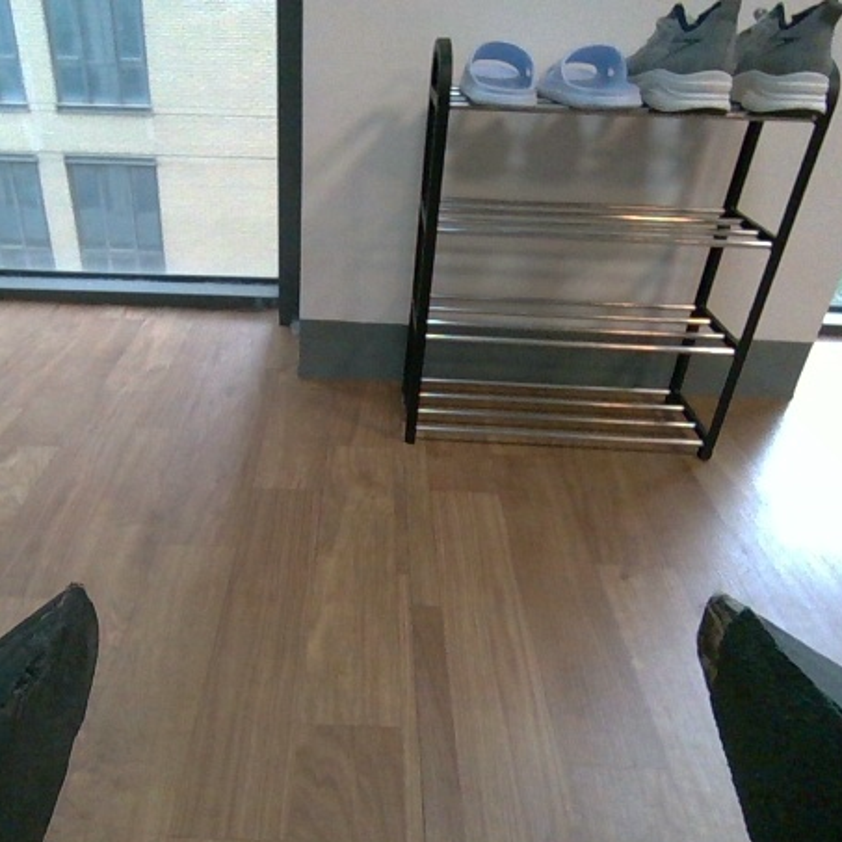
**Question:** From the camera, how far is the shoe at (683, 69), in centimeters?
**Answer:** 93 centimeters

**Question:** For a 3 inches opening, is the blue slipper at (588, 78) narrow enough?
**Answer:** No

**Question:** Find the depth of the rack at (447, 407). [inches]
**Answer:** 48 inches

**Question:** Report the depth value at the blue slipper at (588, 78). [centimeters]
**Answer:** 99 centimeters

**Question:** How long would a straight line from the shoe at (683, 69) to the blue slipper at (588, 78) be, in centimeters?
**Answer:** 12 centimeters

